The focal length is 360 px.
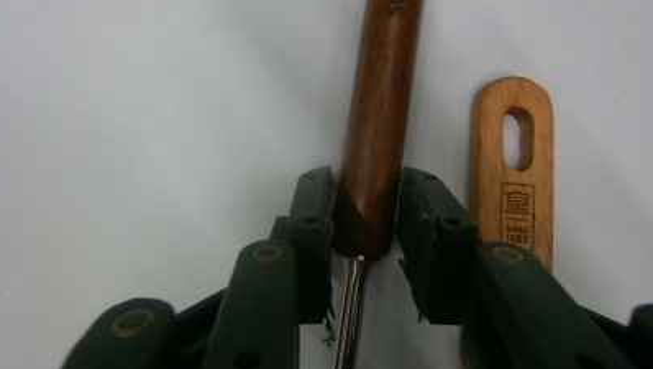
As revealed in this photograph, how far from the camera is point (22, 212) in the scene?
0.350 ft

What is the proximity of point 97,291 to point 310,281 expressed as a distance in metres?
0.074

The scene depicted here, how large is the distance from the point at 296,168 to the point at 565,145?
0.091 m

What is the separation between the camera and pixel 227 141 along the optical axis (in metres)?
0.112

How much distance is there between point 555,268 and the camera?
116 millimetres

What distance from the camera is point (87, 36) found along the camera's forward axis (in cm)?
11.1

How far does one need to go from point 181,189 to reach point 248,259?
5.3cm

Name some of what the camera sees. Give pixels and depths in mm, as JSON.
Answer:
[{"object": "lighter wooden handle", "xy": [512, 164], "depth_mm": 114}]

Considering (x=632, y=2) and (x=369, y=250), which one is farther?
(x=632, y=2)

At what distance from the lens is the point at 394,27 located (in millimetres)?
88

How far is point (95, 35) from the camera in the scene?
0.365 ft

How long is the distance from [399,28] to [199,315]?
0.257 feet

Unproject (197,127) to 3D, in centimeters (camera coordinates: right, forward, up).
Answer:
(-4.0, 11.1, 1.8)

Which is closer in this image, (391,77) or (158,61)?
(391,77)

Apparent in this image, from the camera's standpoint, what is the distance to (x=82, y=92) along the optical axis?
0.110m

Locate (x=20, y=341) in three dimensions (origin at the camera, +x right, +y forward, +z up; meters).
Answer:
(-0.089, 0.105, -0.046)

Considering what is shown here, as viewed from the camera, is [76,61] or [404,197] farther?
[76,61]

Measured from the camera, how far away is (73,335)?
0.347ft
